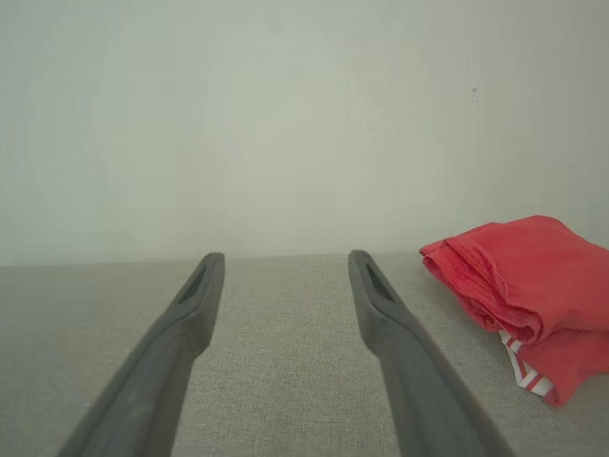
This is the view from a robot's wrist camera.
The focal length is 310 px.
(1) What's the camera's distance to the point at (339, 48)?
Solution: Roughly 49.6cm
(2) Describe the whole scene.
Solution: Two dark gripper fingers reach in from the bottom over a grey, fabric-like surface. A crumpled red cloth with some white stripes lies on the right, and a plain pale wall fills the background.
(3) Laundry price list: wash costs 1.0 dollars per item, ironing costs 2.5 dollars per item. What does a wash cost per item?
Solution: A wash costs 1.0 dollars per item.
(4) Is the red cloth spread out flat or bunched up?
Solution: The red cloth is bunched up in a loosely folded heap.
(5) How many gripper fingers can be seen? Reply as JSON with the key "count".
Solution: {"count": 2}
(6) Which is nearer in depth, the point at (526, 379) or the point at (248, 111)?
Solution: The point at (526, 379)
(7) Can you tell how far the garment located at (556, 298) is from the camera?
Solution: Roughly 21.1cm
